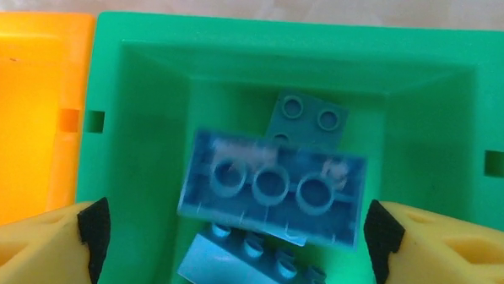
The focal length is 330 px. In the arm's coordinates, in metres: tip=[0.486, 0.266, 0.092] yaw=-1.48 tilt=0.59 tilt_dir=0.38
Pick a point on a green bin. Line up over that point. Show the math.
Green bin: pixel (420, 90)
Spot straight below the gripper: (251, 196)
Gap right in the image: about 0.064 m
Gap up in the image: about 0.039 m
Image right, in the arm's axes = (cos(yaw), sin(yaw)) = (cos(-1.48), sin(-1.48)) = (0.091, -0.996)
Image up, in the arm's axes = (-sin(yaw), cos(yaw)) = (0.996, 0.091)
Move = gap right * image right + gap up * image up = 0.064 * (0.091, -0.996) + 0.039 * (0.996, 0.091) = (0.045, -0.060) m
Target = tip + move = (0.486, 0.266) + (0.045, -0.060) = (0.531, 0.206) m
Length of the move = sqrt(0.045^2 + (-0.060)^2) = 0.075 m
Already lined up (within 0.02 m)? 0.075 >= 0.02, so no
